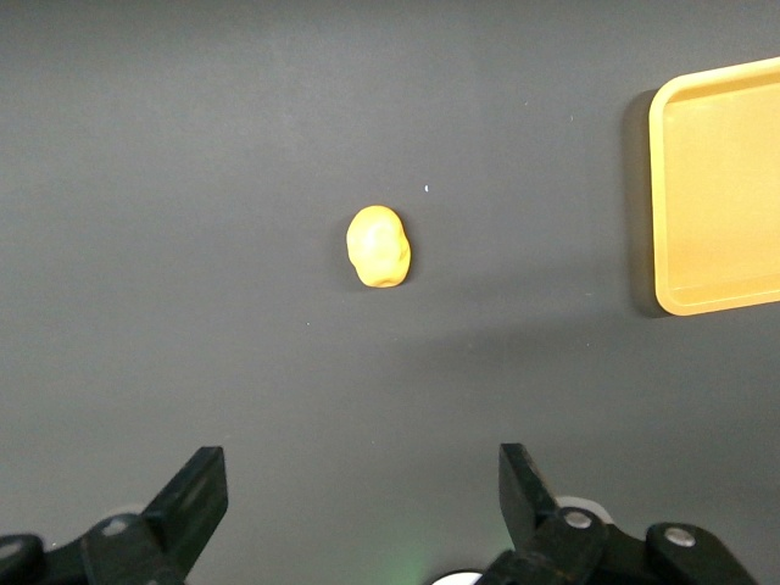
Along the camera's viewing axis, the potato @ 379,246 is 511 mm out.
For the potato @ 379,246, the width is 67 mm.
